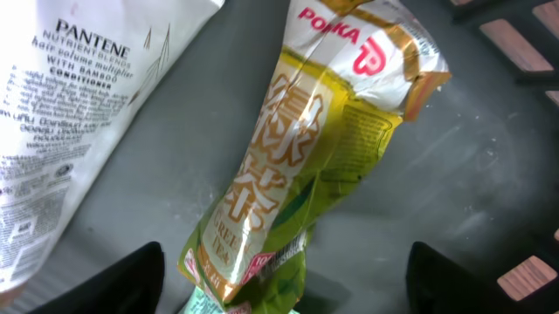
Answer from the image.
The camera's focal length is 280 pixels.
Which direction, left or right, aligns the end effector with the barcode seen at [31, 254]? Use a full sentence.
With the gripper as reference, the barcode seen at [31, 254] sits to the left.
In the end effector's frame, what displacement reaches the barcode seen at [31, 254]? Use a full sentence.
The hand-frame displacement from the fingertips to the barcode seen at [31, 254] is 12.5 cm left, 3.4 cm down and 3.5 cm forward.
